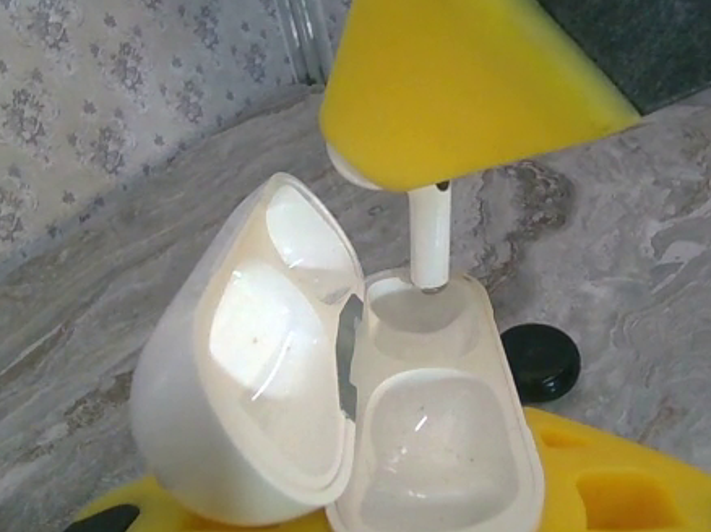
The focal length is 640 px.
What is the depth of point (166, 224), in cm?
55.0
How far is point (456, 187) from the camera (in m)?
0.537
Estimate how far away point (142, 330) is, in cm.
43.4
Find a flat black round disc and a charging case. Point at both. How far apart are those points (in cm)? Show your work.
Flat black round disc: pixel (542, 359), depth ~ 34.1 cm
Charging case: pixel (434, 464), depth ~ 6.3 cm
Offset in the image plane ~ 8.9 cm
Depth offset = 34.1 - 6.3 = 27.8 cm
Distance = sqrt(offset in the image plane**2 + depth offset**2) = sqrt(8.9**2 + 27.8**2) = 29.2 cm
